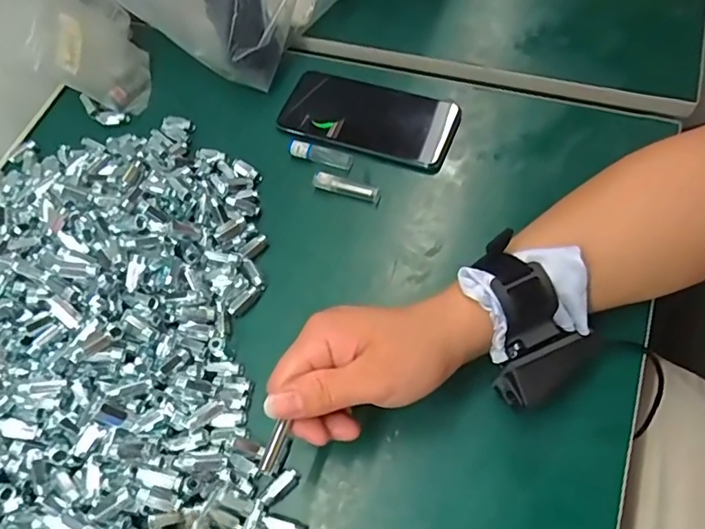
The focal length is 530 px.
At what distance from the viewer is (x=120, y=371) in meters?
0.36

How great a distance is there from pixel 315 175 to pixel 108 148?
18.9 cm

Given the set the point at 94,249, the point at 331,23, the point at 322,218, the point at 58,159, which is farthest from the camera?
the point at 331,23

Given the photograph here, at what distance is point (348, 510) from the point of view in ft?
1.09

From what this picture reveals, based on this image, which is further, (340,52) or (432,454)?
(340,52)

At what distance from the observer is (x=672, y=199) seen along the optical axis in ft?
1.14

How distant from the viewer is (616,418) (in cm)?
33.3

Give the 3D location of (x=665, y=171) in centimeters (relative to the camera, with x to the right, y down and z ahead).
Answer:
(21.0, -6.2, 35.4)

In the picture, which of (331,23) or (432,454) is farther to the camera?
(331,23)

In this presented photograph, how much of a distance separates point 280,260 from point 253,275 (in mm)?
26

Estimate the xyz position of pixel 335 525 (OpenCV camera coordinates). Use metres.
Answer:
(-0.011, 0.167, 0.331)

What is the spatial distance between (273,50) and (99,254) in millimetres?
252

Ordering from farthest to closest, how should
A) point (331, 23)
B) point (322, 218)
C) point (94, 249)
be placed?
point (331, 23) > point (322, 218) > point (94, 249)

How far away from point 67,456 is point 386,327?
22.4 cm

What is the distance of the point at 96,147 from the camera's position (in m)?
0.49

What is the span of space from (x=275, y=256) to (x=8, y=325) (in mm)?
190

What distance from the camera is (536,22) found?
522 mm

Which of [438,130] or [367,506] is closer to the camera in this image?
[367,506]

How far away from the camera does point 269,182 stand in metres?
0.46

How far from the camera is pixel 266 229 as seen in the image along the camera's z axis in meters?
0.44

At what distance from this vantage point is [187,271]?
40.3 cm

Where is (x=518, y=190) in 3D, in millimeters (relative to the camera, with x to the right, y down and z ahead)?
(136, -60, 433)

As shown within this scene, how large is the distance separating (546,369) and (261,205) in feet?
0.86
